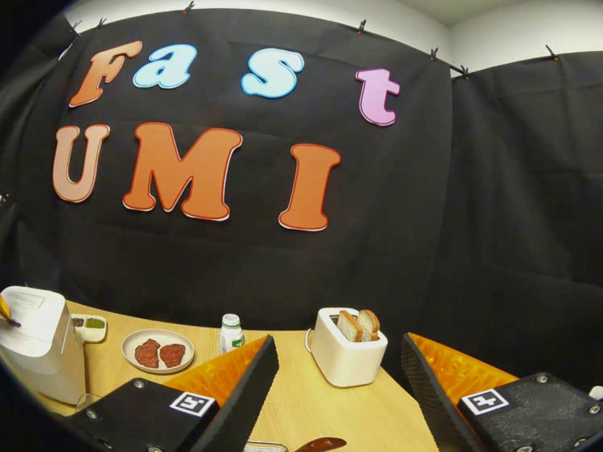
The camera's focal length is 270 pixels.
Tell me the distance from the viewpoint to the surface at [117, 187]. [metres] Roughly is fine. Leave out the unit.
0.67
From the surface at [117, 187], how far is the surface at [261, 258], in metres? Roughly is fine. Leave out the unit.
0.55
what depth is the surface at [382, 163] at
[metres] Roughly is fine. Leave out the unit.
0.83
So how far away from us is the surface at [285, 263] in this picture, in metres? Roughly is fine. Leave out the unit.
0.81
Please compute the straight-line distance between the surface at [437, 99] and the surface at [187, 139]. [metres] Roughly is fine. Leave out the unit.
0.95
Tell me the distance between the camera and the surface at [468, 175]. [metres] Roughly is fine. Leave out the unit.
0.78
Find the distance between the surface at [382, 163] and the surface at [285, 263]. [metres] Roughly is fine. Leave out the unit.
0.50
